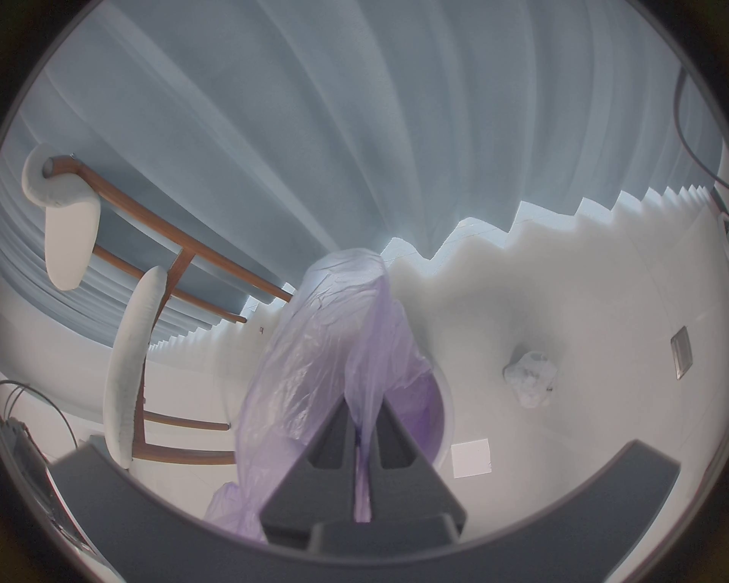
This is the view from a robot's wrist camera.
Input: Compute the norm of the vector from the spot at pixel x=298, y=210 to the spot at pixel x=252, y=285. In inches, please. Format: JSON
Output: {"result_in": 9.3}
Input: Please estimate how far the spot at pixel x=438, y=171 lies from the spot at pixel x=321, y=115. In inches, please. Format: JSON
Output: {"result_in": 9.0}
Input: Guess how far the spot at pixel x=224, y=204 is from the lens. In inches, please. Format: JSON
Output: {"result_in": 12.7}
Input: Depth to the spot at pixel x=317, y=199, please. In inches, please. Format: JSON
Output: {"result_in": 13.5}
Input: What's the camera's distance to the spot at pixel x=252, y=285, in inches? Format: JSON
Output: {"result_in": 18.0}
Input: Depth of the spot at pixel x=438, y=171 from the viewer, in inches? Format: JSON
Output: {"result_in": 12.5}
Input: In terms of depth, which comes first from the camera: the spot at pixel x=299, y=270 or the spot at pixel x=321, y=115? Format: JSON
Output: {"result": "spot at pixel x=321, y=115"}
